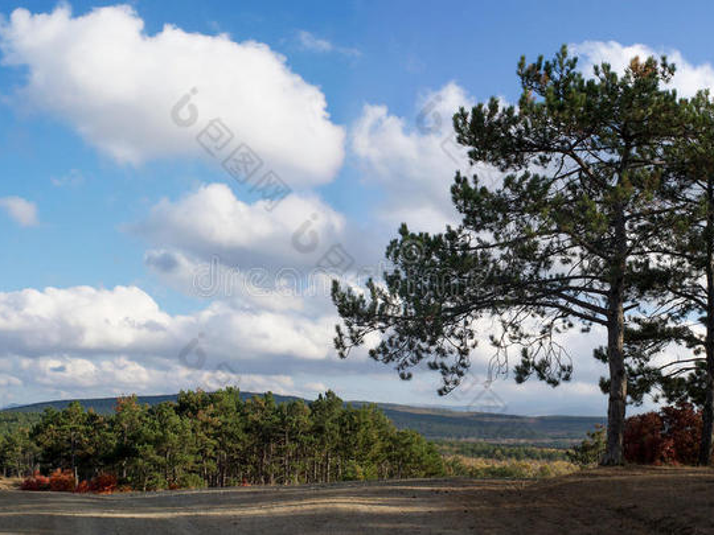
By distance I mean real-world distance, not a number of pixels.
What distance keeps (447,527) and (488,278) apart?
338 inches

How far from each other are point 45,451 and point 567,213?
62153 mm

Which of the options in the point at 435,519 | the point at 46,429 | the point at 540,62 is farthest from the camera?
the point at 46,429

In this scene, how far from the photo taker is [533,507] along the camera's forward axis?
12.4 metres

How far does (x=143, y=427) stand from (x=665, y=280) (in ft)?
145

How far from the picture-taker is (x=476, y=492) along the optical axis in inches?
584

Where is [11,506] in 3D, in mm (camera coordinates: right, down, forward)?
(-8631, 5975, 13620)

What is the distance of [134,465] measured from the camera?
4926 centimetres

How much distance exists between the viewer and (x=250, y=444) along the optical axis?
64.9 m

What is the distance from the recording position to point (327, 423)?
60.8m

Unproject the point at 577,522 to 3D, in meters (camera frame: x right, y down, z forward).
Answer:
(4.27, 4.96, 10.78)

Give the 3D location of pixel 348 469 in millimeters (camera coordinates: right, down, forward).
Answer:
(-909, 21169, 57677)

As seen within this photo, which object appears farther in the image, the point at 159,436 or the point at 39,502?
the point at 159,436

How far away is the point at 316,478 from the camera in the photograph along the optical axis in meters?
76.3

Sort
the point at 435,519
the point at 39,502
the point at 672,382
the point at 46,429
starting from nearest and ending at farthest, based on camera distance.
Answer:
1. the point at 435,519
2. the point at 39,502
3. the point at 672,382
4. the point at 46,429

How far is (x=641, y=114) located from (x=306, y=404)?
186 ft

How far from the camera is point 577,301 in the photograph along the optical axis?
58.3 ft

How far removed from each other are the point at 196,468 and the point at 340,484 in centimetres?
4412

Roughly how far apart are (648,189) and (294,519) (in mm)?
13075

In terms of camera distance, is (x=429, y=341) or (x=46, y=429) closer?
(x=429, y=341)

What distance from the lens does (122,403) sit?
204ft

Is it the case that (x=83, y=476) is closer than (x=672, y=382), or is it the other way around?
(x=672, y=382)

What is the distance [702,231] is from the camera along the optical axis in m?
16.5
